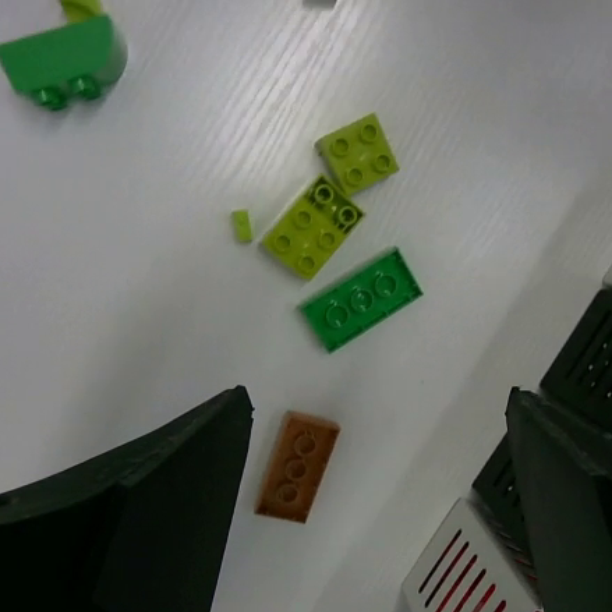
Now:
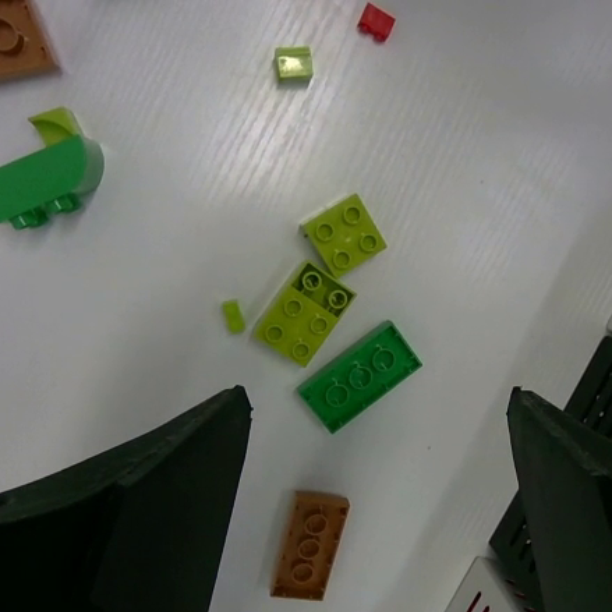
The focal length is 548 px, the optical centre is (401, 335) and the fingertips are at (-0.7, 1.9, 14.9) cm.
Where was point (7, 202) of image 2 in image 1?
[30, 74]
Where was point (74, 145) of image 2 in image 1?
[98, 26]
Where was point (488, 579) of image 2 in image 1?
[470, 517]
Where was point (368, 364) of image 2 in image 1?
[371, 288]
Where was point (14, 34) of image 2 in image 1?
out of view
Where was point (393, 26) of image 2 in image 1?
out of view
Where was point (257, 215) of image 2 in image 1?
[274, 127]
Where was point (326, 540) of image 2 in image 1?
[314, 462]
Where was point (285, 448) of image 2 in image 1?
[281, 365]
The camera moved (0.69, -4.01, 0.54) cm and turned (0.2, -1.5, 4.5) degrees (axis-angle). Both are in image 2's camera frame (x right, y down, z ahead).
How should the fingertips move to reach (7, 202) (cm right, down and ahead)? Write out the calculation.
In image 1: (30, 74)
Lens distortion: small
Corrected for the turn = (30, 74) rotated by (-0.2, 1.5, -4.5) degrees = (32, 110)
Parallax in y = 110 - 202 = -92 px
Pixels from centre = 110 - 335 = -225 px
Depth = (focal length · move down - pixels from centre · move ahead) / parallax = (548 · (-4.01) - (-225) · 0.54) / (-92) = (-2197.48 - (-121.5)) / (-92) = -2075.98 / (-92) = 22.6 cm
Right of the camera ≈ -16.4 cm
Down from the camera ≈ -5.5 cm
From the fingertips = (right, down, depth) - fingertips = (-16.4, -5.5, 22.6) - (-0.7, 1.9, 14.9) = (-15.7, -7.4, 7.7) cm
Between the fingers? no
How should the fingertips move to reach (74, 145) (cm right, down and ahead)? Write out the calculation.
In image 1: (98, 26)
Lens distortion: small
Corrected for the turn = (98, 26) rotated by (-0.2, 1.5, -4.5) degrees = (94, 57)
Parallax in y = 57 - 145 = -88 px
Pixels from centre = 57 - 335 = -278 px
Depth = (focal length · move down - pixels from centre · move ahead) / parallax = (548 · (-4.01) - (-278) · 0.54) / (-88) = (-2197.48 - (-150.12)) / (-88) = -2047.36 / (-88) = 23.3 cm
Right of the camera ≈ -14.1 cm
Down from the camera ≈ -8.2 cm
From the fingertips = (right, down, depth) - fingertips = (-14.1, -8.2, 23.3) - (-0.7, 1.9, 14.9) = (-13.4, -10.1, 8.4) cm
Between the fingers? no
